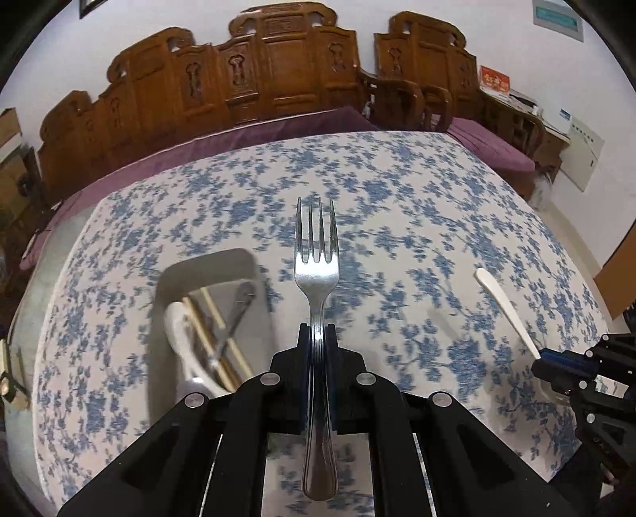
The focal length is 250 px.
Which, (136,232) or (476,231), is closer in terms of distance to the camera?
(476,231)

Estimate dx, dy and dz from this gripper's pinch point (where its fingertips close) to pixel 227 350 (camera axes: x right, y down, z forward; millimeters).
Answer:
(-96, 50, 108)

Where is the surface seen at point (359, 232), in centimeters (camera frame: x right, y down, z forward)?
(5.8, -5.4, 33.7)

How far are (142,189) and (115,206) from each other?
8.4 centimetres

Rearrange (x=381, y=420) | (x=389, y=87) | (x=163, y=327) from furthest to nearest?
1. (x=389, y=87)
2. (x=163, y=327)
3. (x=381, y=420)

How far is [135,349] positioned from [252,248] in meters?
0.215

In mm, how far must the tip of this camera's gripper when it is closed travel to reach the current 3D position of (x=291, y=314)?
139

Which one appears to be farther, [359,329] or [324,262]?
[359,329]

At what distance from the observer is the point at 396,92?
66.0cm

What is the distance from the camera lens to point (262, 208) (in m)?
0.382

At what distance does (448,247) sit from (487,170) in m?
0.358

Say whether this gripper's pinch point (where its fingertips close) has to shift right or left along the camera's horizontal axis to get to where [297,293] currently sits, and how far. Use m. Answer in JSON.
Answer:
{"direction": "left", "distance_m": 0.023}

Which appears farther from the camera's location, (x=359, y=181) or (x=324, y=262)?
(x=359, y=181)

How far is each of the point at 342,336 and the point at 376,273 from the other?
92 millimetres

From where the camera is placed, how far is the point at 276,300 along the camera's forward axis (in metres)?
0.277

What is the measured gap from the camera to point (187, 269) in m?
0.256

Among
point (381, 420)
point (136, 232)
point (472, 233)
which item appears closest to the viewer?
point (381, 420)

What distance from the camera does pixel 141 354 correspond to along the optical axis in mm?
234

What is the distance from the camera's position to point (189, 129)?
938 millimetres

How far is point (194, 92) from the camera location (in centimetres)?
83.8

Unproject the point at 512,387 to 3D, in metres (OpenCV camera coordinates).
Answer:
(0.221, 0.133, 0.186)

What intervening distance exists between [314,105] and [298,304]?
1.111 meters

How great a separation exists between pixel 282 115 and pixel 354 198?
912 mm

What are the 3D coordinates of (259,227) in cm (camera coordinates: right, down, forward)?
(-8.7, -6.5, 35.3)

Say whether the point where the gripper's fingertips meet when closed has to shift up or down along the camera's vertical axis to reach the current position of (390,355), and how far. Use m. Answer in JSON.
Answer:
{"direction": "down", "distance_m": 0.052}

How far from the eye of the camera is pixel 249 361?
0.232 meters

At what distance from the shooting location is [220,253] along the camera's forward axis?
0.827ft
